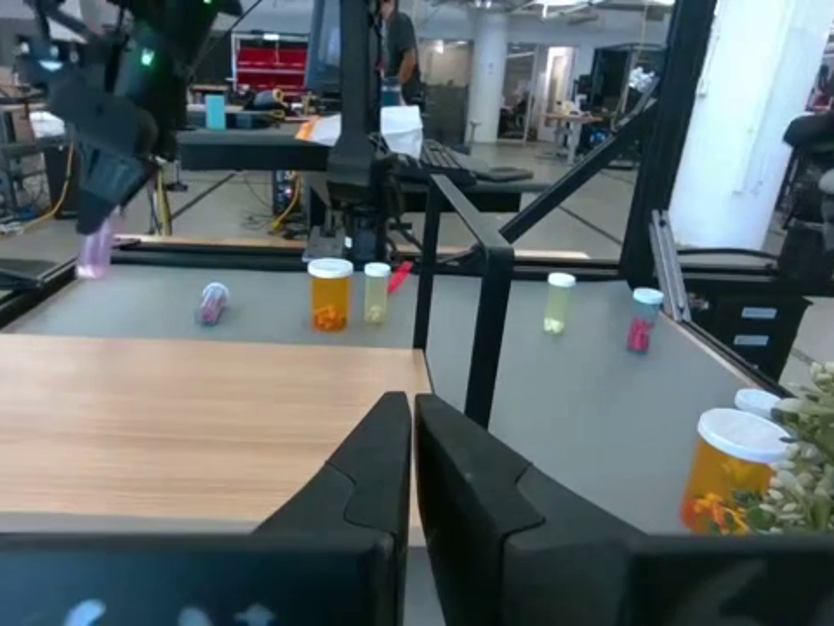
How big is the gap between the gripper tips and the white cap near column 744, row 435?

286 millimetres

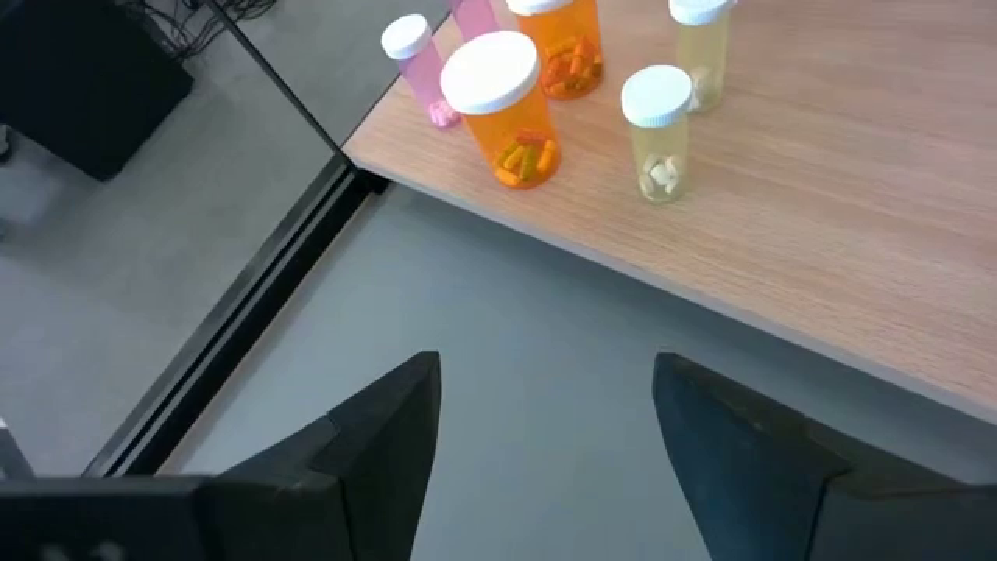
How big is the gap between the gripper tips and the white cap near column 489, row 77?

155 millimetres

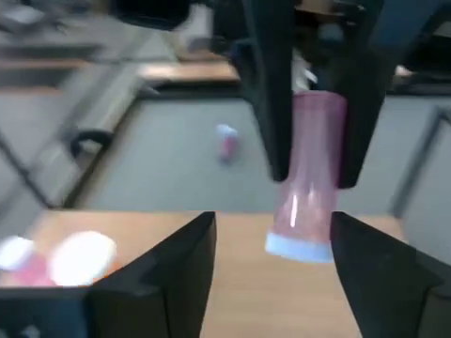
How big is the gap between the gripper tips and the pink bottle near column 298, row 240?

10 millimetres

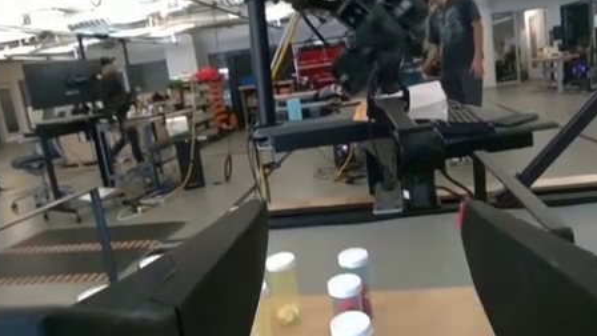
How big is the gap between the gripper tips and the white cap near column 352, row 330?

173 millimetres

